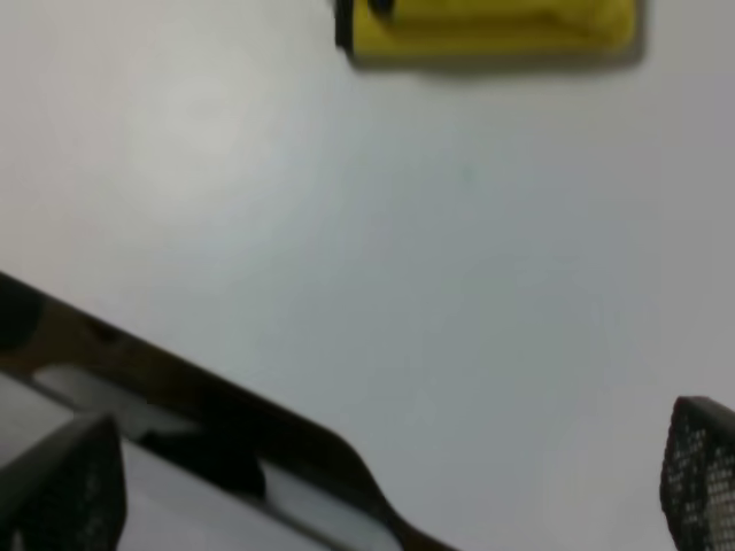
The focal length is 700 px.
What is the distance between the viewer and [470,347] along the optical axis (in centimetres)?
36.9

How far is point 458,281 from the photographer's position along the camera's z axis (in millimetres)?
375

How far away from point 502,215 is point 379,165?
73 mm

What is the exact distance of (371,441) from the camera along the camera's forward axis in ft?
1.211

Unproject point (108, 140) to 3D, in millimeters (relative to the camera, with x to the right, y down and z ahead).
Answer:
(-154, -80, 416)

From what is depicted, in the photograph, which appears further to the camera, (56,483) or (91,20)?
(91,20)

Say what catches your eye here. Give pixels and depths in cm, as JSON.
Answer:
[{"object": "towel", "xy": [494, 25], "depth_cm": 37.9}]

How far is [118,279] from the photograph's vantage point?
1.320 feet

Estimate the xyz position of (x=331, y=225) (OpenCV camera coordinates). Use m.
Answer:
(-0.022, -0.028, 0.389)

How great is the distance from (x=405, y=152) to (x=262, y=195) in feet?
0.278

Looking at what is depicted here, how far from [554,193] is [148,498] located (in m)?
0.273

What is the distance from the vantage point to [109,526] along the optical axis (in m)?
0.118

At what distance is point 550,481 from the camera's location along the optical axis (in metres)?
0.353

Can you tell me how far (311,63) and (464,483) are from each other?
0.811ft

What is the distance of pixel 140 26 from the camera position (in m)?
0.424

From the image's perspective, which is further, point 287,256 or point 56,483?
point 287,256

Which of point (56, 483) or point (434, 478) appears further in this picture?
point (434, 478)

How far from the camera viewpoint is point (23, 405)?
397 mm
